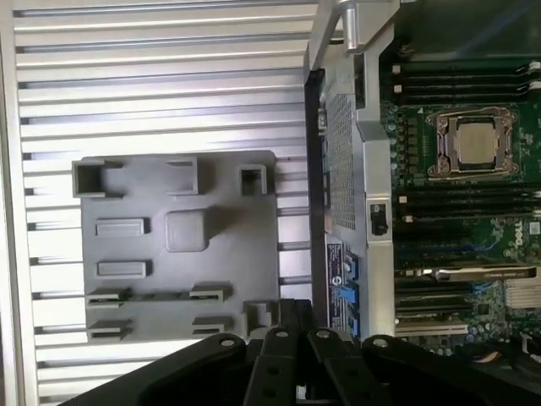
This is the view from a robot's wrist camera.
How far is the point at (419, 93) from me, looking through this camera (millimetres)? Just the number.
356
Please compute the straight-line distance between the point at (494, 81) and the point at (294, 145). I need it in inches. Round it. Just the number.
9
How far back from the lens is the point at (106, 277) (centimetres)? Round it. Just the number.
36
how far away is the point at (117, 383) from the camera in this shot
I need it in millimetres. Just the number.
78
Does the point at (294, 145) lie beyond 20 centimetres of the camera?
Yes.
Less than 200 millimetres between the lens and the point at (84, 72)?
No.
